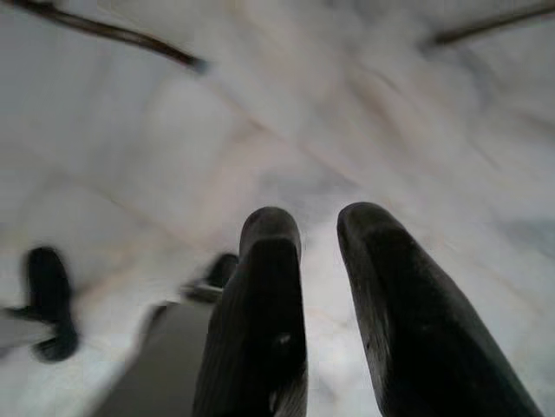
Q1. What's the camera depth reading for the surface at (297, 96)? Answer in a sentence.
A1. The camera is separated from the surface at (297, 96) by 0.644 metres.

Q2. Taking the surface at (116, 270) as the reference, how far behind it is the surface at (523, 105) in depth? Answer in a sentence.
A2. Measured from the camera, the surface at (523, 105) sits behind the surface at (116, 270) by 0.211 metres.

Q3. What's the 3D distance the surface at (116, 270) to the surface at (449, 77)? Answer in a sentence.
A3. A string stretched from the surface at (116, 270) to the surface at (449, 77) would measure 0.780 metres.

Q4. farther from camera: the surface at (537, 167) or the surface at (85, 278)? Answer in a sentence.
A4. Between the surface at (537, 167) and the surface at (85, 278), the greater distance from the camera belongs to the surface at (537, 167).

Q5. the depth at the surface at (552, 344)? Answer in a sentence.
A5. The photo places the surface at (552, 344) at a depth of 0.738 metres.

